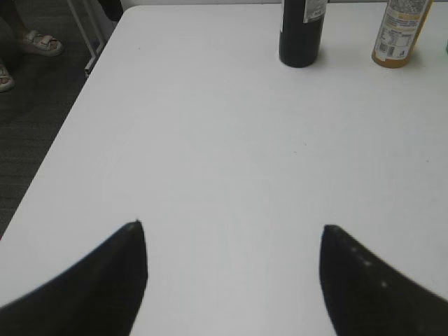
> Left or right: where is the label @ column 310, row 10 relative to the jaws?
right
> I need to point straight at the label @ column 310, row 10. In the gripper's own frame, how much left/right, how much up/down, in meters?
right 0.107 meters, up 0.091 meters
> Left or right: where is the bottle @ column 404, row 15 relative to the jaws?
right
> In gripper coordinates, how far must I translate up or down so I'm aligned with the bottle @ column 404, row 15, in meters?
up 0.084 meters
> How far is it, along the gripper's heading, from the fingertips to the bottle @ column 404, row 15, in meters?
0.380 meters
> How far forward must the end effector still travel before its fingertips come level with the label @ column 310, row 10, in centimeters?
39.1 centimeters
